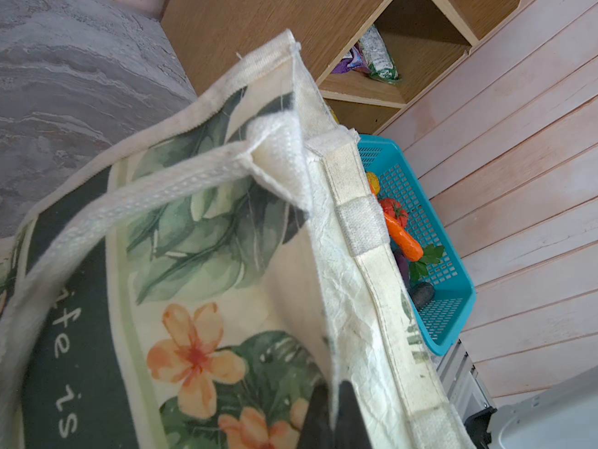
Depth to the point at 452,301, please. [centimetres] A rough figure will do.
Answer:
Around 57 centimetres.
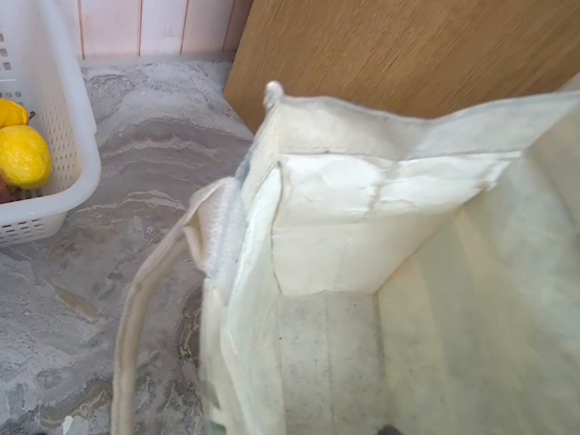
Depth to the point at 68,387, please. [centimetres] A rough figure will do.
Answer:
Around 25 centimetres.
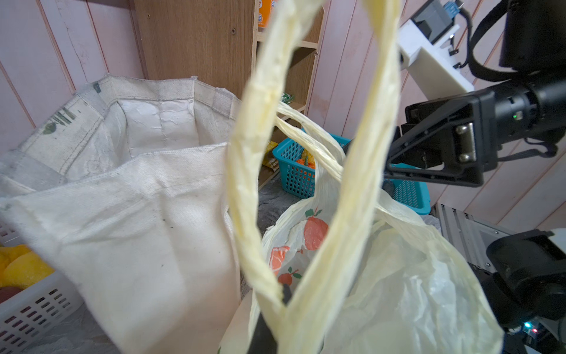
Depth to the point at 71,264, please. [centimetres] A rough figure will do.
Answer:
Around 11 centimetres.
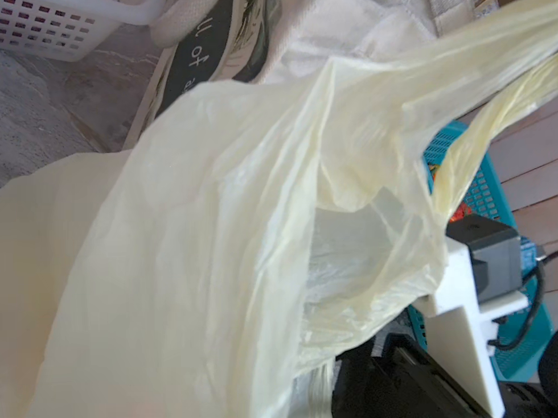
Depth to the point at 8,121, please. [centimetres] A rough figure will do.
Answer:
Around 29 centimetres.
